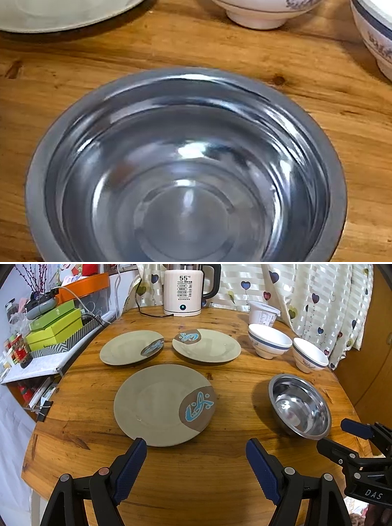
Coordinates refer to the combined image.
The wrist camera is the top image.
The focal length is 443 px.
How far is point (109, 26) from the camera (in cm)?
30.7
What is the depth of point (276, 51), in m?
0.283
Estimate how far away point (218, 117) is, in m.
0.211
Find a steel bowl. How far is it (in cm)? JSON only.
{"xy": [188, 199], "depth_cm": 20.9}
